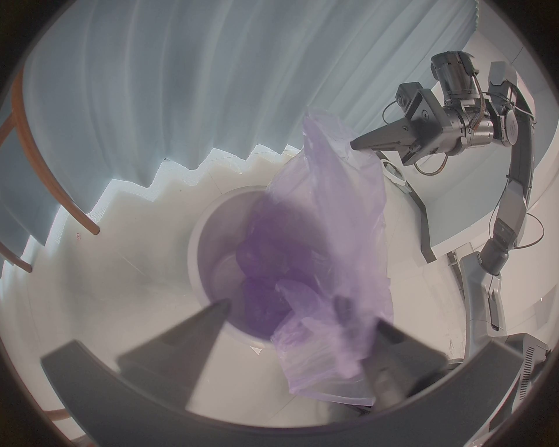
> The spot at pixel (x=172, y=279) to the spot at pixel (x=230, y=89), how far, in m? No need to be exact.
0.55 metres.
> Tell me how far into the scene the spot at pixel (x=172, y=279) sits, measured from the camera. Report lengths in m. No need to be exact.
0.31 metres.
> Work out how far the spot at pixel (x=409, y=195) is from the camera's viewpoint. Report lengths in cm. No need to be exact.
158 centimetres.
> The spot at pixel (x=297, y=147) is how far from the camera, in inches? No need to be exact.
31 inches.
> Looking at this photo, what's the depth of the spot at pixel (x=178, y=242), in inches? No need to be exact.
14 inches.
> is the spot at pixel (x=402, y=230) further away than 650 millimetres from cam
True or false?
True.
